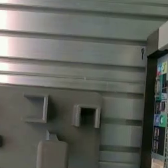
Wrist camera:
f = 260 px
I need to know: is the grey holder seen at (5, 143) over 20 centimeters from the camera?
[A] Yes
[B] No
A
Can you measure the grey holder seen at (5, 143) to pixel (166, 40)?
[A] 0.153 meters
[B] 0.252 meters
B
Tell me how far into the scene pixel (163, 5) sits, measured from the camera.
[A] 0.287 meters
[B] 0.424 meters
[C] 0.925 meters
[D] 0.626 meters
B
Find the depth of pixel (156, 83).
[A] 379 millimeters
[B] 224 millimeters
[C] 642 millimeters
A
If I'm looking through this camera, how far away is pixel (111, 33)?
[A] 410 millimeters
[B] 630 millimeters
A
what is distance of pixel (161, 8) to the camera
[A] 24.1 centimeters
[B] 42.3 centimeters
B
